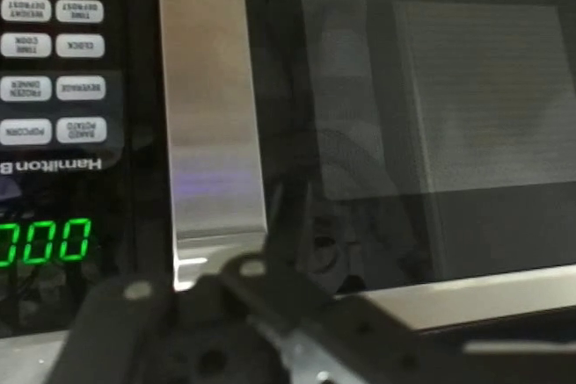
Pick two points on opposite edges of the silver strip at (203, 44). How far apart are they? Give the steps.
True size ≈ 3.0 cm
Edges: (161, 47), (248, 42)
Size in the image = √((248 - 161)² + (47 - 42)²) = 87 px
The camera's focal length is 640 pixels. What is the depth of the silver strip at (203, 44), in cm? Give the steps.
Distance from the camera = focal length · true size / size in the image = 640 · 3.0 / 87 = 22.1 cm
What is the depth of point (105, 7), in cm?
26.1
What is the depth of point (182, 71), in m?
0.224
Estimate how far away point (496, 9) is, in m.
0.326
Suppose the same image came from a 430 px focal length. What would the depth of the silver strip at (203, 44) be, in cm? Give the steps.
Distance from the camera = focal length · true size / size in the image = 430 · 3.0 / 87 = 14.8 cm
